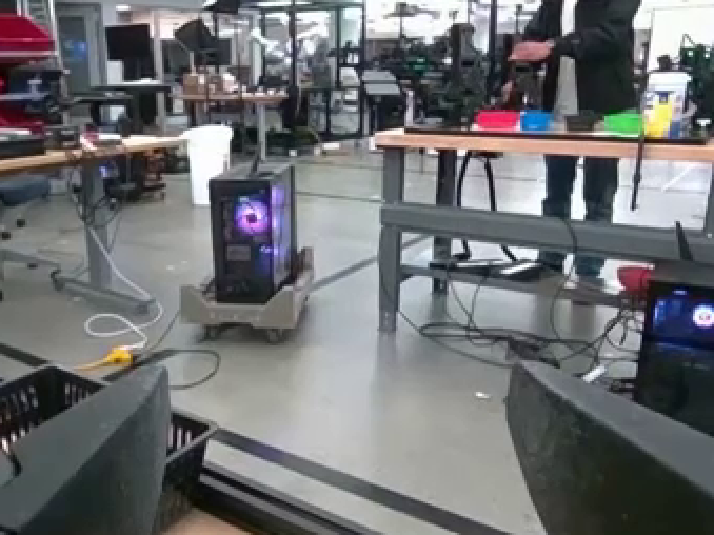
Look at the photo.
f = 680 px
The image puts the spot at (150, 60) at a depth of 4.22 m.
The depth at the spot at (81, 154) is 2.29 m.
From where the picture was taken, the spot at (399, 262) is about 2.58 m away.
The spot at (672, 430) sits 0.08 m from the camera.
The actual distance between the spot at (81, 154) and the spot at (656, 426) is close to 2.45 m.
